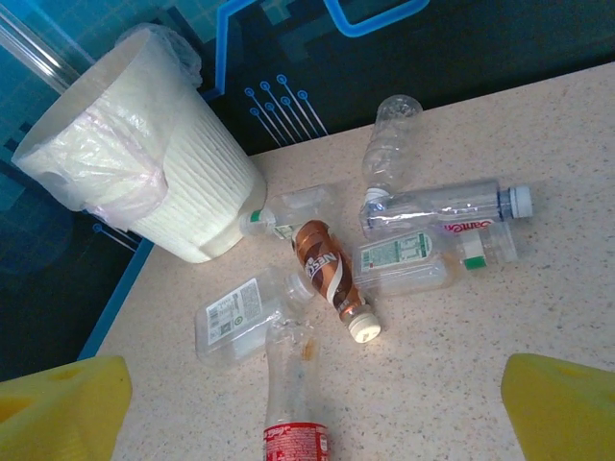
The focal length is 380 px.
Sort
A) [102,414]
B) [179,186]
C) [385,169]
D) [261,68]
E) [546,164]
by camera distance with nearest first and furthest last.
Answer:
1. [102,414]
2. [546,164]
3. [385,169]
4. [179,186]
5. [261,68]

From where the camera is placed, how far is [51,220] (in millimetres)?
711

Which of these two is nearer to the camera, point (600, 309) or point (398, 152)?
point (600, 309)

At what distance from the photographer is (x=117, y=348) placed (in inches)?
25.78

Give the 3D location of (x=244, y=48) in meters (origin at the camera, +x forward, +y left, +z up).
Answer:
(0.597, 0.103, 0.297)

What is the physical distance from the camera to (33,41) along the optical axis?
68.2 cm

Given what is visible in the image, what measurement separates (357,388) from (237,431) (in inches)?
6.23

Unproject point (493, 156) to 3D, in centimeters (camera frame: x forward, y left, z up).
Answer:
(46.9, -23.2, 9.8)

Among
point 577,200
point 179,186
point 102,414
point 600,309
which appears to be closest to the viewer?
point 102,414

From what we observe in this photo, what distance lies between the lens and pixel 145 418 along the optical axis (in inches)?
20.72

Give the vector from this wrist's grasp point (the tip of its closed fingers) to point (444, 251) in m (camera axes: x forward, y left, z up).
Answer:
(0.282, -0.134, 0.018)

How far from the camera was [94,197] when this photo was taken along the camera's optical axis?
507mm

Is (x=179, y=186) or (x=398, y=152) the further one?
(x=179, y=186)

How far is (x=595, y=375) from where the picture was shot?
7.6 centimetres

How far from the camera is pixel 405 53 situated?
0.534 meters

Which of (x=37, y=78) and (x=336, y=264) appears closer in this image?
(x=336, y=264)

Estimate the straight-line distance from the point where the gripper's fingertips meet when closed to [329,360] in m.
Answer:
0.353

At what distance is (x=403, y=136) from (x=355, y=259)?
0.636 feet

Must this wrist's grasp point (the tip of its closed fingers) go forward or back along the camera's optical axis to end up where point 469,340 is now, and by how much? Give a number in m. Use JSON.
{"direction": "forward", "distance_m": 0.269}

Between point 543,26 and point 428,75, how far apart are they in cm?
14.9

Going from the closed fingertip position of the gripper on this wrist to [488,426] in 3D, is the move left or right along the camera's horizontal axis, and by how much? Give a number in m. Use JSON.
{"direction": "right", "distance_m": 0.151}

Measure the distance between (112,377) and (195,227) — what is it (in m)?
0.521

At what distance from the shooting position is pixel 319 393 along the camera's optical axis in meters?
0.410

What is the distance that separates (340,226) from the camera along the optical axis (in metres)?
0.540

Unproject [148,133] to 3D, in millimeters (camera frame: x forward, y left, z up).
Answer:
(477, 204, 129)

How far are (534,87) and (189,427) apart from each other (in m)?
0.634

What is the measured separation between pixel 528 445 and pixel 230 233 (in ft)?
1.878
